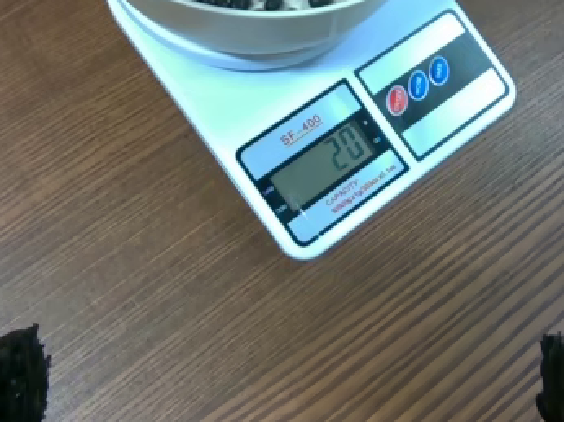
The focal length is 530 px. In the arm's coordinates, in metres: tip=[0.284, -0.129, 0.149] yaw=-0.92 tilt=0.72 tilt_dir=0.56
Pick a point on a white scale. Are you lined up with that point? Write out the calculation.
White scale: at (326, 131)
Where the gripper would land if lowered vertically: (271, 335)
Gap right in the image ≈ 0.023 m
Gap up in the image ≈ 0.096 m
Image right, in the arm's axes = (cos(yaw), sin(yaw)) = (cos(-0.92), sin(-0.92)) = (0.606, -0.796)
Image up, in the arm's axes = (-sin(yaw), cos(yaw)) = (0.796, 0.606)
Move = gap right · image right + gap up · image up = 0.023 · (0.606, -0.796) + 0.096 · (0.796, 0.606) = (0.090, 0.040) m
Target = tip + move = (0.284, -0.129) + (0.090, 0.040) = (0.374, -0.089) m
Distance to move = √(0.090² + 0.040²) = 0.098 m
Lined up (within 0.02 m)? 0.098 ≥ 0.02, so no
